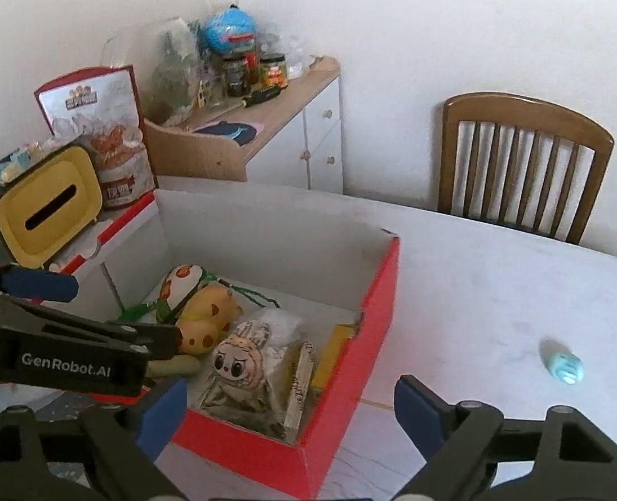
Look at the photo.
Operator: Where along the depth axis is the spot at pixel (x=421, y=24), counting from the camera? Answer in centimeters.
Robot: 96.2
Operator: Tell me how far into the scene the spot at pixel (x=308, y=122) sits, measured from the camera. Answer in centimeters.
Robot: 93.9
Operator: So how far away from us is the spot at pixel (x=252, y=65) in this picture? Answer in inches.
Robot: 37.9
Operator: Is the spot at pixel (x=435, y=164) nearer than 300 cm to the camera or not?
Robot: Yes.
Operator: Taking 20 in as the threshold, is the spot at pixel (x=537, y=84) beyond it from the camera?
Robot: Yes.
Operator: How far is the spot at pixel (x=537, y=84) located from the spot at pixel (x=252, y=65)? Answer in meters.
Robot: 0.734
